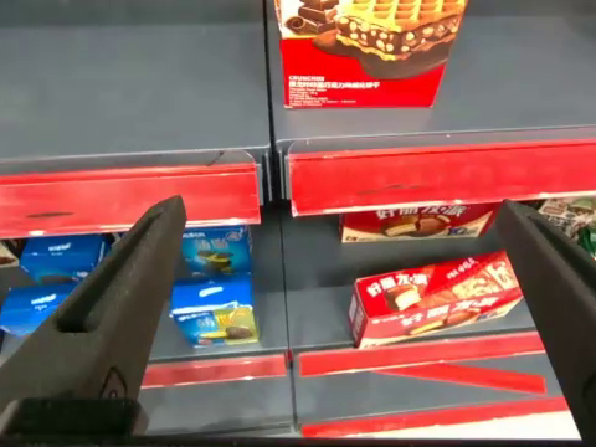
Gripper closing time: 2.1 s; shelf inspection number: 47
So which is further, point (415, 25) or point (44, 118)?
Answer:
Point (44, 118)
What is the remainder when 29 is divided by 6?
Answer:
The remainder is 5.
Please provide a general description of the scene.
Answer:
The photo shows dark grey store shelves with red strips along their front edges. Blue and red snack packages are placed on the shelves, with considerable empty space around them. Two dark gripper fingers extend into view from the left and right sides.
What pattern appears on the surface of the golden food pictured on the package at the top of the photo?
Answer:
The golden food has a waffle-like grid pattern.
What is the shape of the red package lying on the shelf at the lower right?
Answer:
It is a rectangular box.
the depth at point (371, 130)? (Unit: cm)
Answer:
~18 centimetres
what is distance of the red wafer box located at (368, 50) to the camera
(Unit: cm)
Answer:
~17 centimetres
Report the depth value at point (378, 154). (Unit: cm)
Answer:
~18 centimetres
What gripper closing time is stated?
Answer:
The stated gripper closing time is 2.1 s.
